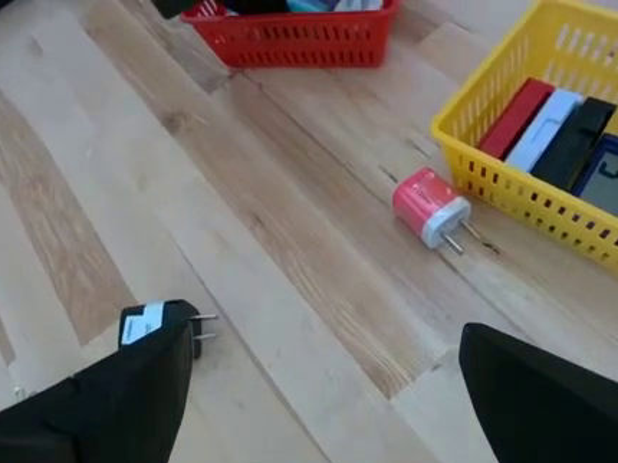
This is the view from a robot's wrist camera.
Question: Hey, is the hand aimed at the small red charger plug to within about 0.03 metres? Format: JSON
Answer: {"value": false}

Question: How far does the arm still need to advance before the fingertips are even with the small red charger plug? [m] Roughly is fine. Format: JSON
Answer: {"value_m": 0.15}

